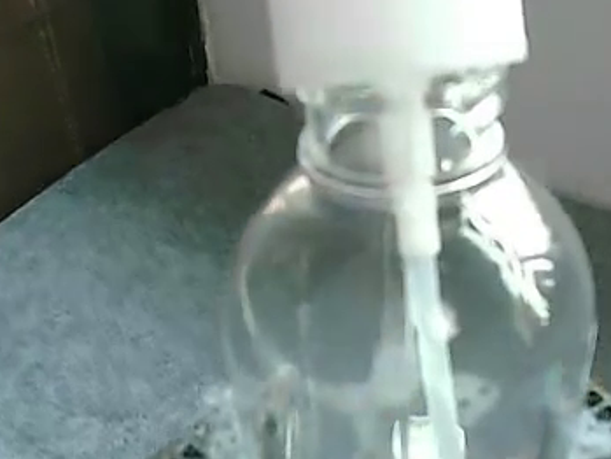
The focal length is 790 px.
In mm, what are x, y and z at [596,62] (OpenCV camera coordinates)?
(159, -91, 429)

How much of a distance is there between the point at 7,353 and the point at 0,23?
0.213 metres

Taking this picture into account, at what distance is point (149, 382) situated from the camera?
1.328 ft

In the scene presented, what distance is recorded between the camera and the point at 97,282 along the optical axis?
18.39 inches

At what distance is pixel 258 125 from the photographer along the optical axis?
577mm

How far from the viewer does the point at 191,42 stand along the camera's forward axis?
1.990 feet

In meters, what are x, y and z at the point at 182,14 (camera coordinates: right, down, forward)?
(-0.089, -0.156, 0.592)

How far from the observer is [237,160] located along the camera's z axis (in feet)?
1.792

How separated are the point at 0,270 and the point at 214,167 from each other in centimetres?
14.9

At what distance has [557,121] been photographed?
46.6cm

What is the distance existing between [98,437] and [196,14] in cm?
34.0

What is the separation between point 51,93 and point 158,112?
0.287ft

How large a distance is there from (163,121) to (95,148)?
0.174 feet

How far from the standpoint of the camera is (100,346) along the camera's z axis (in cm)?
42.9

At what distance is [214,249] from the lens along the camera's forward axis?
47.8 cm

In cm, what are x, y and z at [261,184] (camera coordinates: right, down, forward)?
(-2.9, -2.9, 52.2)

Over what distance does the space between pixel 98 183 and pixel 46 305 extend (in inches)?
4.49

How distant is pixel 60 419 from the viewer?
39.4cm
